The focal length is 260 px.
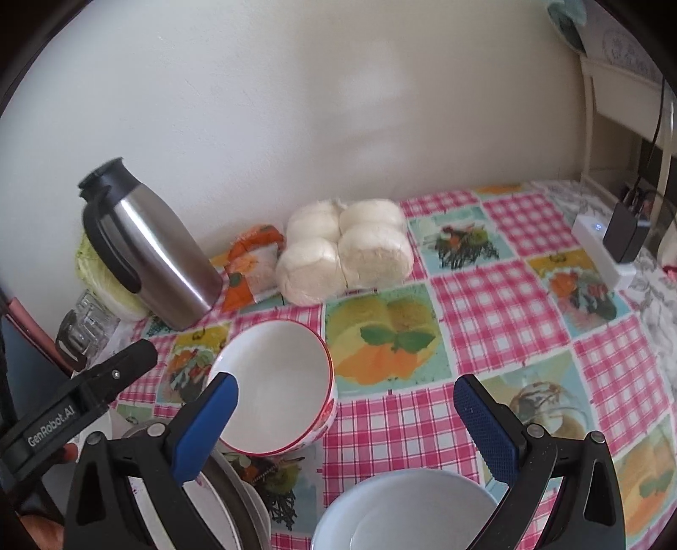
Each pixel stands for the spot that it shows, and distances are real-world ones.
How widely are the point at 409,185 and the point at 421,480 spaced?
1.411 feet

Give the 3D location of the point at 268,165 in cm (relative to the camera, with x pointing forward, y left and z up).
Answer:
(37.9, 12.4, 22.0)

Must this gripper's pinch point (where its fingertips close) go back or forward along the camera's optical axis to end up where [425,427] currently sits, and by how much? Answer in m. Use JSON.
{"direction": "forward", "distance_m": 0.054}

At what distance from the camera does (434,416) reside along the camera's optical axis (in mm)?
187

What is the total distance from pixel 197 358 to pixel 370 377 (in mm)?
228

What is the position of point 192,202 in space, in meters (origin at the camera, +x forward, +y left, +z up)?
(0.406, 0.285, 0.181)

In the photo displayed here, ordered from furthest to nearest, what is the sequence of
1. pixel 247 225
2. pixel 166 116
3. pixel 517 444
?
pixel 247 225, pixel 166 116, pixel 517 444

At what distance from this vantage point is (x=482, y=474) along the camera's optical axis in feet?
0.47

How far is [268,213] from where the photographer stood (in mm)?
443

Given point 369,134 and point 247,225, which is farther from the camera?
point 247,225

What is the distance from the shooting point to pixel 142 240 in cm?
25.2

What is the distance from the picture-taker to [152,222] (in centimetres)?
26.1

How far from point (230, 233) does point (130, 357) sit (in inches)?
15.97

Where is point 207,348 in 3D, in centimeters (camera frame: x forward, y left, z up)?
(30.6, 17.8, -6.6)

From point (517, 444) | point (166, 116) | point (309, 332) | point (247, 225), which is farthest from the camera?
point (247, 225)

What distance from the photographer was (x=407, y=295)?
27.3cm

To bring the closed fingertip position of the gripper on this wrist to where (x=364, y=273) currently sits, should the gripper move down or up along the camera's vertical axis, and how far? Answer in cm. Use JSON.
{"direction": "up", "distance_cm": 6.2}

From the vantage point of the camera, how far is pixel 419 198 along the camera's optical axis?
1.296 feet

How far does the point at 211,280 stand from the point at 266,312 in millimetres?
129

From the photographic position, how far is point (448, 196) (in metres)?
0.37

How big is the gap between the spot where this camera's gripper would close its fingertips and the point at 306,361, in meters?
0.09

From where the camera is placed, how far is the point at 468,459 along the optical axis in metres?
0.15

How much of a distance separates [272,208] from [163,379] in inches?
13.25

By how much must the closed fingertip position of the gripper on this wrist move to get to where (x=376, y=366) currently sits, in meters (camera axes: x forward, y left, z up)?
(0.102, -0.029, -0.026)

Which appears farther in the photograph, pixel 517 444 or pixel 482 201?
pixel 482 201

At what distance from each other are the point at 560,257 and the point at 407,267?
207 mm

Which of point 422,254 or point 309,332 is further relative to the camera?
point 422,254
